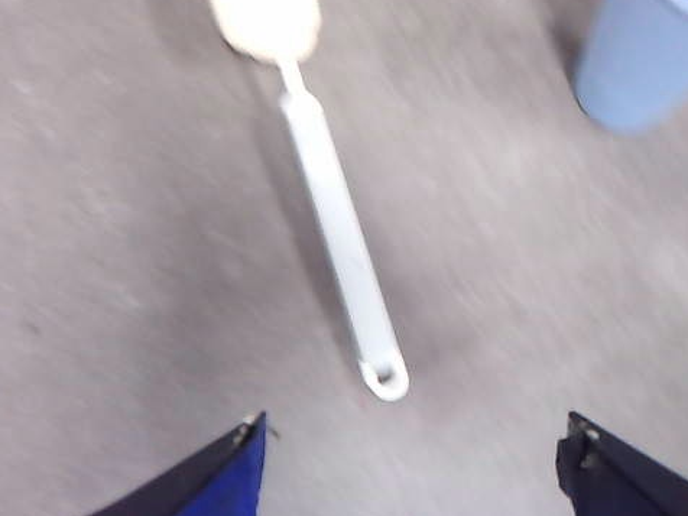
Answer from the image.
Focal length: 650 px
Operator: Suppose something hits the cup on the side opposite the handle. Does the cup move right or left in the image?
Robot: left
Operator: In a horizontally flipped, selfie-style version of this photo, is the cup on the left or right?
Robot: left
